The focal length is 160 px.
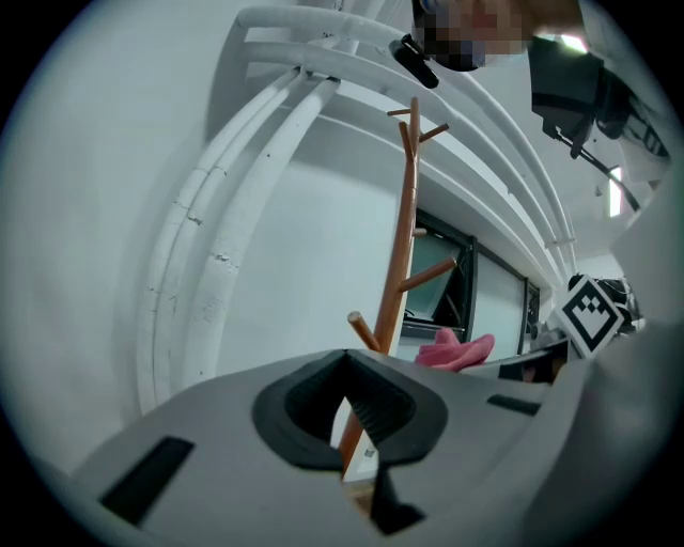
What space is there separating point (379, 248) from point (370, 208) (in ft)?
0.596

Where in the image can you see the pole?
(401, 258)

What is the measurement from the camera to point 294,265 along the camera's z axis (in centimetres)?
56.6

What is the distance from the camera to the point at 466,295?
3.653ft

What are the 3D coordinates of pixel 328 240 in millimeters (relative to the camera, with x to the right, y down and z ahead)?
(-47, -123, 609)

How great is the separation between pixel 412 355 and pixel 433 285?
579 mm

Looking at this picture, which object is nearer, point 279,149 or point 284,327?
point 279,149

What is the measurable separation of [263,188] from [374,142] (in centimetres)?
73.9

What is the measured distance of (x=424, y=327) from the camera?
3.171ft

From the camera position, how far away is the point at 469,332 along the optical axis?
1.039 metres

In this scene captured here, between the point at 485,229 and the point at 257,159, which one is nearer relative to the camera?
the point at 257,159

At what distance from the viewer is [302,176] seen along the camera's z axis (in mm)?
611

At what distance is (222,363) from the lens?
1.503 feet

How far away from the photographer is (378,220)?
67.5 cm

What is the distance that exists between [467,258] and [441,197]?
628mm

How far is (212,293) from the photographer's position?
29.7cm

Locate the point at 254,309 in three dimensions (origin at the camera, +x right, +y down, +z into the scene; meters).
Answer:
(-0.298, 0.126, 0.515)

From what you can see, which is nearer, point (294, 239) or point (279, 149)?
point (279, 149)
